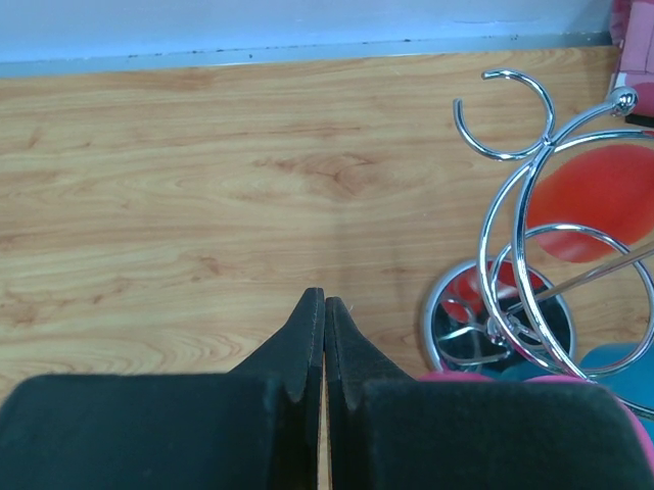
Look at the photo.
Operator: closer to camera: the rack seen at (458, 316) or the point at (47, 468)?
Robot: point at (47, 468)
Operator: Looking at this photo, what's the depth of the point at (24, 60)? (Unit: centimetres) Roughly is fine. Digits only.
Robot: 52
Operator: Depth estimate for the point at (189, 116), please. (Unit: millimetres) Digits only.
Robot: 488
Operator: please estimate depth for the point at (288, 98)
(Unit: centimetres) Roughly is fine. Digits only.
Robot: 50
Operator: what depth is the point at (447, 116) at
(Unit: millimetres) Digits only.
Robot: 497
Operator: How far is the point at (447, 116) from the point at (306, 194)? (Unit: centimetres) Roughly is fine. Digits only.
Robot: 18
